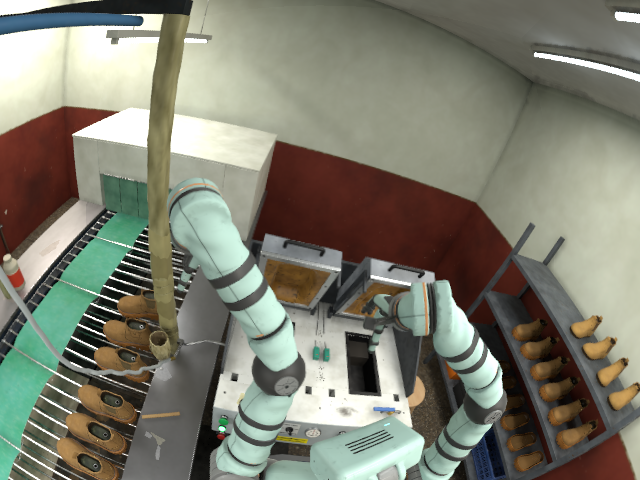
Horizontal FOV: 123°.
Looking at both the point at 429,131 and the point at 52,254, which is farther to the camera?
the point at 429,131

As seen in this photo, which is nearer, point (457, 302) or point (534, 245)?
point (534, 245)

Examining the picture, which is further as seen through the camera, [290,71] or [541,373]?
[290,71]

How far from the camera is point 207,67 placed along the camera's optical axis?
7.271 ft

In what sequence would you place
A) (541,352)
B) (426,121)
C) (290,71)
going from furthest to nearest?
(426,121) > (290,71) > (541,352)

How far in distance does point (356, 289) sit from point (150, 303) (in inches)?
39.81

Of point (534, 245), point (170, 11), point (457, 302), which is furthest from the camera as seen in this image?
point (457, 302)

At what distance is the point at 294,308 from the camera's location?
1.496 metres

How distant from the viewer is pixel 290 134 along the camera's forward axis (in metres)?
2.611

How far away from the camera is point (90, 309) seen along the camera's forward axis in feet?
5.034

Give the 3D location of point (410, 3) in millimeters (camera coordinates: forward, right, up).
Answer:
(1646, 667, 1743)

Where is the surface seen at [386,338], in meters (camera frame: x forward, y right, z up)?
(1.517, 0.357, -0.529)

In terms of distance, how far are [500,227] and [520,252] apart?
402 mm

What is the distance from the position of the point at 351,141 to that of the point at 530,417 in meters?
2.771

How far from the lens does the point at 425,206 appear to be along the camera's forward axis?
3.035 m

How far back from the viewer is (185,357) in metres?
1.237

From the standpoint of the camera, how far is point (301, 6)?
1936mm

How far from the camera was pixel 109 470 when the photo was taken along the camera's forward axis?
65.9cm

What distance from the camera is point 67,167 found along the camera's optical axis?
104.83 inches

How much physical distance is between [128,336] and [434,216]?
299.3cm

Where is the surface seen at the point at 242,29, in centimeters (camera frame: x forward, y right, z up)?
(203.7, -65.7, 178.5)

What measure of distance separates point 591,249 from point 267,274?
6.897ft

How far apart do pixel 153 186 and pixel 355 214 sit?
2.511 metres
